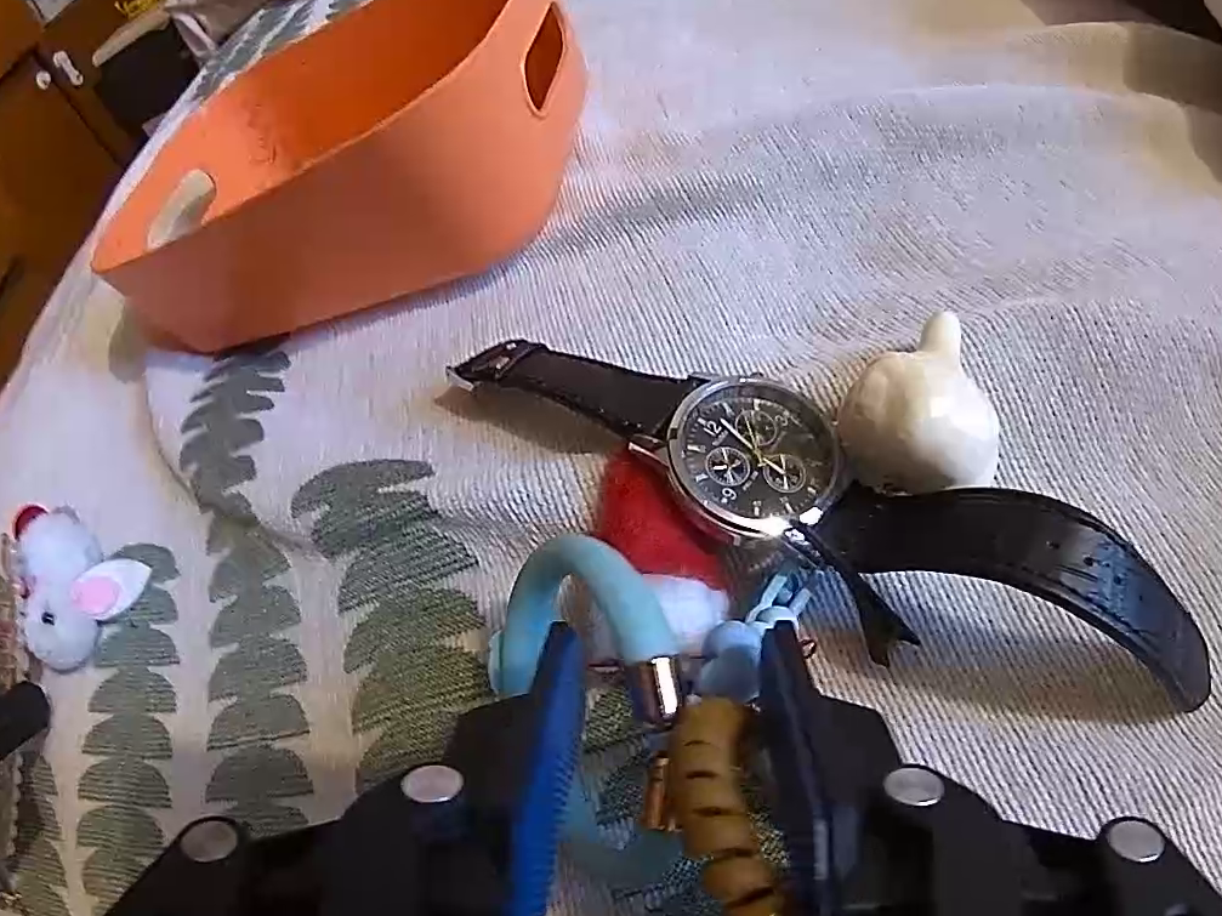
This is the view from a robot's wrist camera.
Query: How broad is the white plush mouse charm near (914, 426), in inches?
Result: 1.2 inches
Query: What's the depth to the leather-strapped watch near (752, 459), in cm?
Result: 15.2 centimetres
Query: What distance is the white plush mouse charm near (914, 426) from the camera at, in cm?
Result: 13.4 centimetres
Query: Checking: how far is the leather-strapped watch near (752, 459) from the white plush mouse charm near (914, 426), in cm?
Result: 3.4 centimetres
